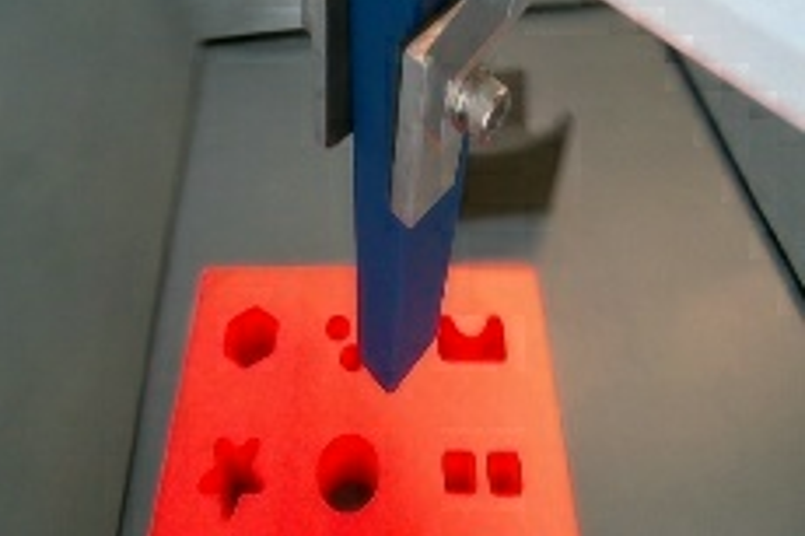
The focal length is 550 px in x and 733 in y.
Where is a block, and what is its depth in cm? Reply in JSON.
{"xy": [320, 534], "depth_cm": 29.4}
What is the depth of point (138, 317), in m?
0.415
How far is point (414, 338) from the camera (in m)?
0.209
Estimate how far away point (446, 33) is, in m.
0.104
